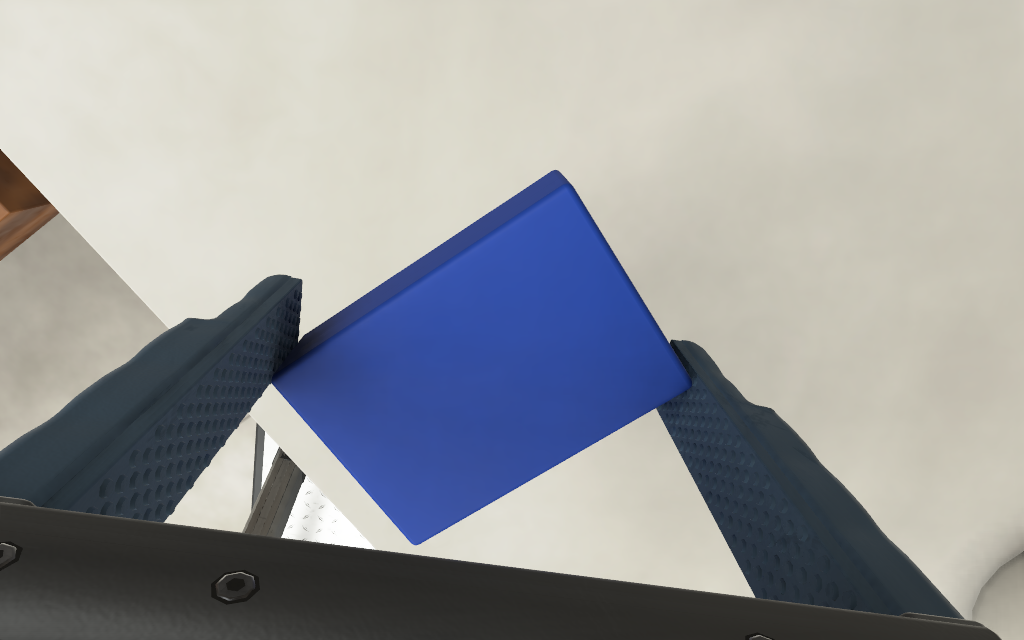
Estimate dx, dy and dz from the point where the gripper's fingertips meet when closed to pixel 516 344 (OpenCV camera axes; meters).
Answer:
(0.010, -0.001, -0.032)

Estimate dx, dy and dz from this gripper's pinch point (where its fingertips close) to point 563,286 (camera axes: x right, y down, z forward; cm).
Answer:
(2.3, -1.7, -3.7)

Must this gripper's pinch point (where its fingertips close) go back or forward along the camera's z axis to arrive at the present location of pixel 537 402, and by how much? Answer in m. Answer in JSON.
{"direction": "back", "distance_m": 0.025}

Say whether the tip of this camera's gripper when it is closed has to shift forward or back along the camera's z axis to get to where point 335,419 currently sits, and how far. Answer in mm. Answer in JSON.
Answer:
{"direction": "back", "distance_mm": 26}

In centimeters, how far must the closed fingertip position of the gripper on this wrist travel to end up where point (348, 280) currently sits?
19.8

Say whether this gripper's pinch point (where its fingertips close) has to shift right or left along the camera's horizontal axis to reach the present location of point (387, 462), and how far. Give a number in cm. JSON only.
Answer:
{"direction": "left", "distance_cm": 2.8}

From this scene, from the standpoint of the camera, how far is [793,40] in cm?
34.4

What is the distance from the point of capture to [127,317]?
130.4 cm

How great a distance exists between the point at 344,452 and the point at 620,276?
9.4 centimetres

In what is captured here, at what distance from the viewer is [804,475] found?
0.13 m

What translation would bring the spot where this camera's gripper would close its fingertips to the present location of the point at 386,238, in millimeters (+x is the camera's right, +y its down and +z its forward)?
(-65, -56, 166)

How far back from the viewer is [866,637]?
7.7 cm

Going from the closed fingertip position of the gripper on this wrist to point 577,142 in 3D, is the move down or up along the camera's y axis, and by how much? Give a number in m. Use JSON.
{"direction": "up", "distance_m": 0.108}

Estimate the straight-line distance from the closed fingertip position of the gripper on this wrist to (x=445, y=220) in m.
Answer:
0.18

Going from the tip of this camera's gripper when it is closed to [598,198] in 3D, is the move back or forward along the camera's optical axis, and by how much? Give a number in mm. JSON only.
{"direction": "forward", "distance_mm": 161}

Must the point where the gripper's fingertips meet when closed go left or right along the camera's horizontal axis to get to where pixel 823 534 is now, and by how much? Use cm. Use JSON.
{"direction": "right", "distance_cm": 6.6}

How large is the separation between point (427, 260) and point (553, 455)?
0.07 meters

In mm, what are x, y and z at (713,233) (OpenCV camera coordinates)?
(120, -51, 378)

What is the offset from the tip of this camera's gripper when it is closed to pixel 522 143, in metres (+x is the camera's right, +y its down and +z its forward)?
(0.015, -0.107, 0.150)

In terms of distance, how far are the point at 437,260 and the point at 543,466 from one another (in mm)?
69
